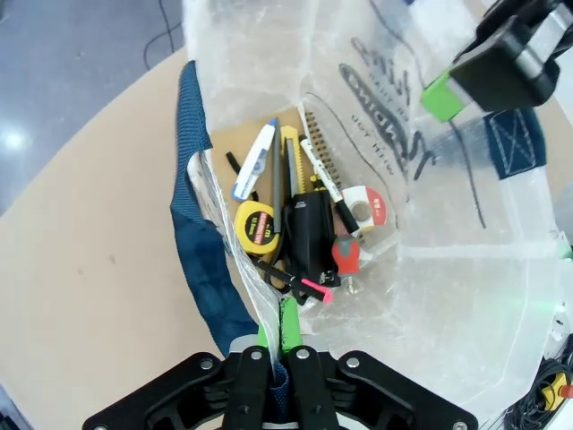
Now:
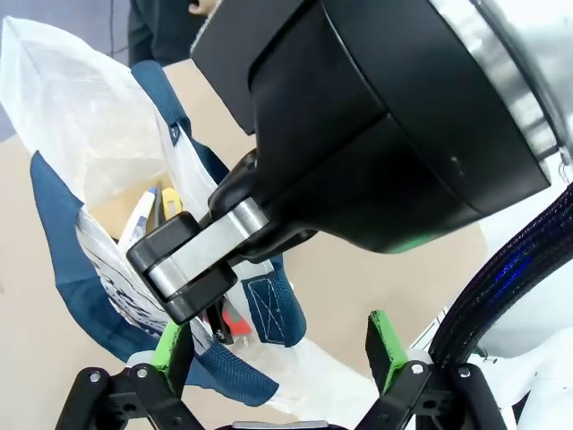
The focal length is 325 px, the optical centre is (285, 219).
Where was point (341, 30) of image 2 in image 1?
moved
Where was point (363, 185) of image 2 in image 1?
moved
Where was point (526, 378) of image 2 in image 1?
out of view
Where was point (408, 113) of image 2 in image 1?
moved
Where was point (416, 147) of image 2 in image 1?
moved
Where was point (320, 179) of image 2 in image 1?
moved
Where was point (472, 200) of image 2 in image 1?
on the gripper
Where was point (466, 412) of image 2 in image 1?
on the gripper
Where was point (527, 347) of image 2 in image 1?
out of view
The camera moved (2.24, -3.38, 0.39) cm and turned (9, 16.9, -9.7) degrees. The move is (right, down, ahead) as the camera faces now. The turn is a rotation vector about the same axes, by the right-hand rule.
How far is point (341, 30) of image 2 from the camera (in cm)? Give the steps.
Same point in image 1: it moved, so can't triangulate
Depth by eye ≈ 5.2 cm
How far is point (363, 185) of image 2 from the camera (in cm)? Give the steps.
Same point in image 1: it moved, so can't triangulate
Depth by eye ≈ 6.5 cm
